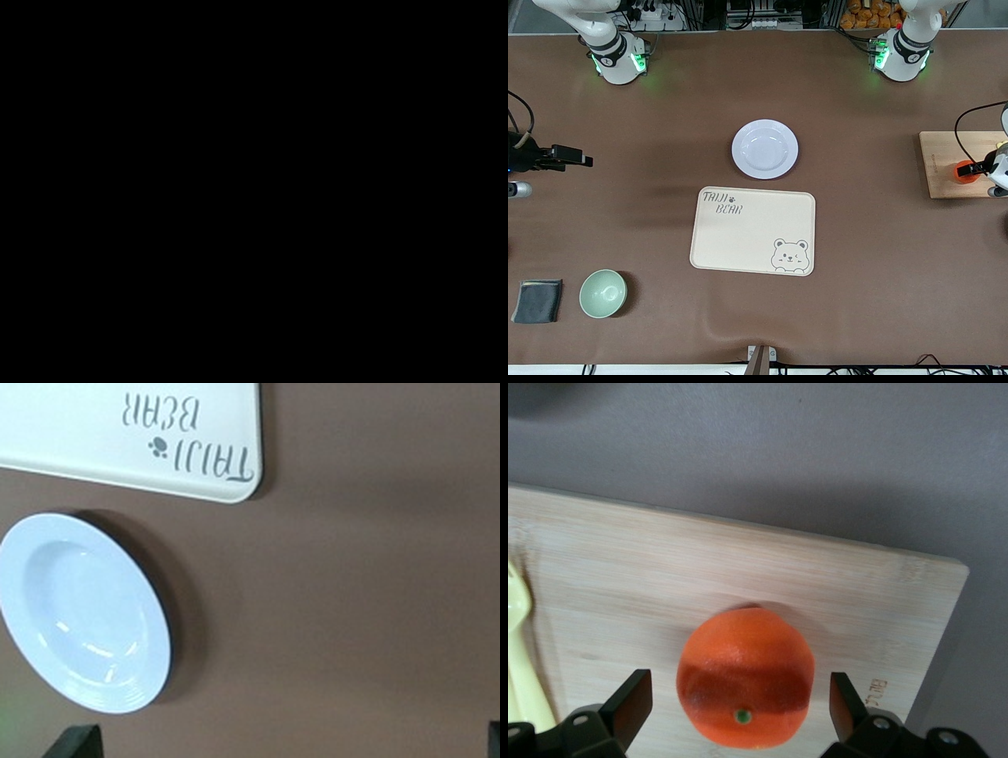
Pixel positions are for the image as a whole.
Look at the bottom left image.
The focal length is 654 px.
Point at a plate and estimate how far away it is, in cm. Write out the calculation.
Position in the image: (81, 616)
Endpoints: (4, 535), (161, 691)
Apparent size = sqrt((161 - 4)^2 + (691 - 535)^2) = 221 px
Real size: about 22.0 cm
Depth = focal length * real size / apparent size = 654 * 22.0 / 221 = 65.1 cm
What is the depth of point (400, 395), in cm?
47.1
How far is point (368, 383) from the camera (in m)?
0.478
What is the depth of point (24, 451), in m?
0.641
